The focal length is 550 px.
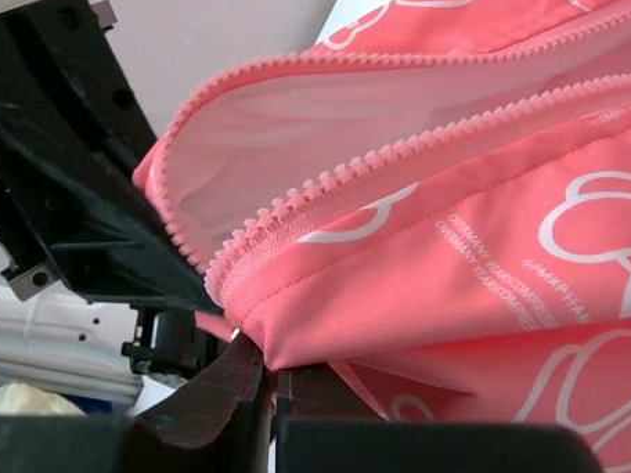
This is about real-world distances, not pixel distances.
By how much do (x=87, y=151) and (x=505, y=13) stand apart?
0.136 metres

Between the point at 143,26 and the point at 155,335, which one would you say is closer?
the point at 155,335

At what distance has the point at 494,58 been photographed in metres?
0.157

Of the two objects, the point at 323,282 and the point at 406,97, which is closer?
the point at 323,282

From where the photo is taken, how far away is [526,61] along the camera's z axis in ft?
0.520

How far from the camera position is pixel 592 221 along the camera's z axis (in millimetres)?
122

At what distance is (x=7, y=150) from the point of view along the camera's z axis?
0.589ft

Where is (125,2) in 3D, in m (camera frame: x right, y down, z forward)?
(-0.239, -0.295, 0.679)

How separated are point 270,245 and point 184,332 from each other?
1.428ft

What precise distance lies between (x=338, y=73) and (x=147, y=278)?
0.307 feet

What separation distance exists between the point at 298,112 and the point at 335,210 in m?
0.048

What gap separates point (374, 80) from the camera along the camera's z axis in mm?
156

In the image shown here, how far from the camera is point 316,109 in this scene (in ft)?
0.509

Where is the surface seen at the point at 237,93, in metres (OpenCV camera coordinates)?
(-0.022, -0.040, 0.151)

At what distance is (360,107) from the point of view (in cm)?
15.7

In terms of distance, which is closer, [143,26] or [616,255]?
[616,255]

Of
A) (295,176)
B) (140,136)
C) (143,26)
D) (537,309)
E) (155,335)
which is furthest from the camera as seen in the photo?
(143,26)

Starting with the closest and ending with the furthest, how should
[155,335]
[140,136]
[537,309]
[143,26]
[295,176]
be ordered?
1. [537,309]
2. [295,176]
3. [140,136]
4. [155,335]
5. [143,26]

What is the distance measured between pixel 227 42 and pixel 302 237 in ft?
2.285

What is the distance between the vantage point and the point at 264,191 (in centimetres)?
15.7

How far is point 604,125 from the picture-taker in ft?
0.435

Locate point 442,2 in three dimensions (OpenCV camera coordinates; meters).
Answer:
(0.038, -0.070, 0.165)
